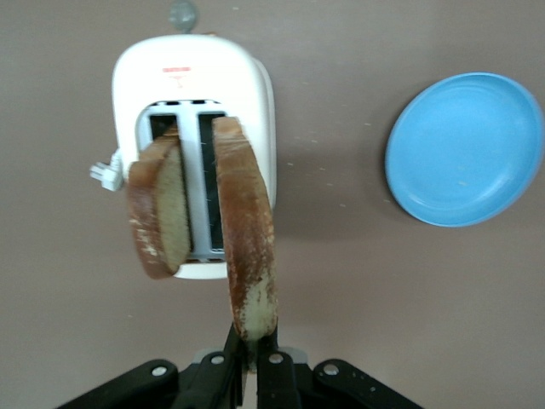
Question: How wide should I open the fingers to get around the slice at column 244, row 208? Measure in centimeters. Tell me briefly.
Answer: 1.8 centimetres

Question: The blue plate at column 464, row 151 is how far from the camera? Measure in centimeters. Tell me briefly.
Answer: About 43.9 centimetres.

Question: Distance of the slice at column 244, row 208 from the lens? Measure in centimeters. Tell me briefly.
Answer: Looks like 11.7 centimetres.

